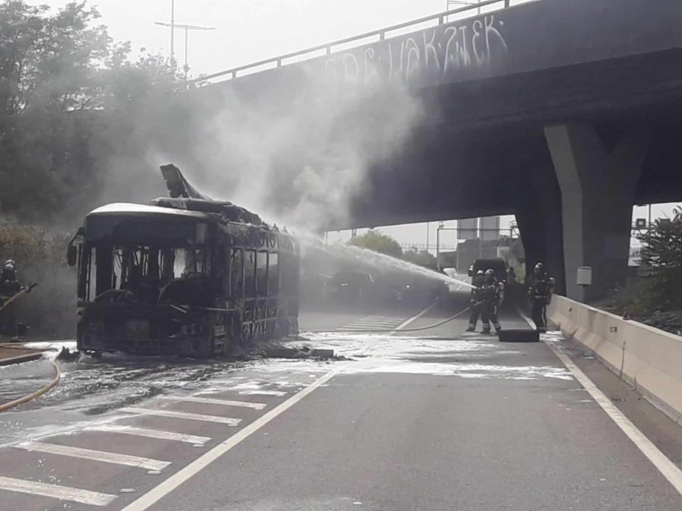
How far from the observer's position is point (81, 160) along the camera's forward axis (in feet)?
117

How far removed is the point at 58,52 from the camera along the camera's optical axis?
118ft

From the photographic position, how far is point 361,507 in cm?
692

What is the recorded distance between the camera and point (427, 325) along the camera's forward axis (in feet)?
98.8

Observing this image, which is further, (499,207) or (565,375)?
(499,207)

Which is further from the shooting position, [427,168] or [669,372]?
[427,168]

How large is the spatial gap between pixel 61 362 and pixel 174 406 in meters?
5.56

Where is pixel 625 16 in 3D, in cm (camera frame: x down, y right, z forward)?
(-670, 798, 2855)

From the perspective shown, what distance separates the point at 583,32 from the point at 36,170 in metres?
18.4

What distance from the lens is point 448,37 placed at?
3250cm

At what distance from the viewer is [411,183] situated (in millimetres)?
46219

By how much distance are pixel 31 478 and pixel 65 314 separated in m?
19.7

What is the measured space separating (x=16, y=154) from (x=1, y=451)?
27719mm

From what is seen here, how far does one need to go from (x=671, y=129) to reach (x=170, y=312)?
27.4 m

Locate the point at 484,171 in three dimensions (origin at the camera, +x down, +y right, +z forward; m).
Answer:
(-3.95, 6.74, 47.91)

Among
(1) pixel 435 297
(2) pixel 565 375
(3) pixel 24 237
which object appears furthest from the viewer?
(1) pixel 435 297

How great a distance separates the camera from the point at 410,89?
3338 cm

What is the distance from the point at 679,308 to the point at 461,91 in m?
10.1

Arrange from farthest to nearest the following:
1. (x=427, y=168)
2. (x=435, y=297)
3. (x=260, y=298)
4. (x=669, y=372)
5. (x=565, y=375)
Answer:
(x=435, y=297), (x=427, y=168), (x=260, y=298), (x=565, y=375), (x=669, y=372)

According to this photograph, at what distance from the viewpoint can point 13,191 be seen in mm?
34344

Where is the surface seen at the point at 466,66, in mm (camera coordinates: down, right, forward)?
(-5945, 3950, 31938)

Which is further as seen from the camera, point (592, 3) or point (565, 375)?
point (592, 3)

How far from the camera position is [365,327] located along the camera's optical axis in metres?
29.2
